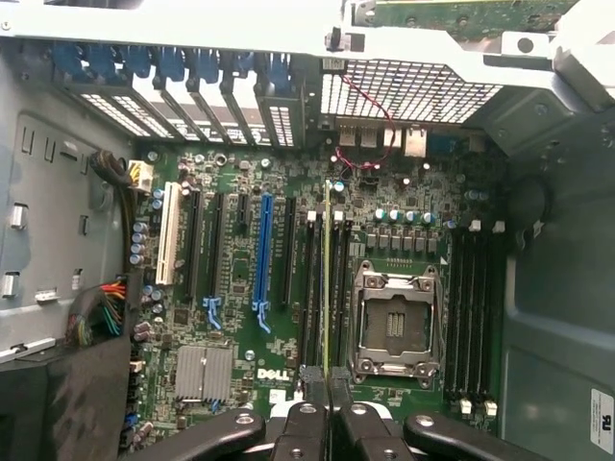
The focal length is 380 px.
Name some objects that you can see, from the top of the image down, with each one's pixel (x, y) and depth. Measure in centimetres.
green computer motherboard: [272, 246]; 32.7 cm
multicolored cable bundle: [108, 299]; 28.6 cm

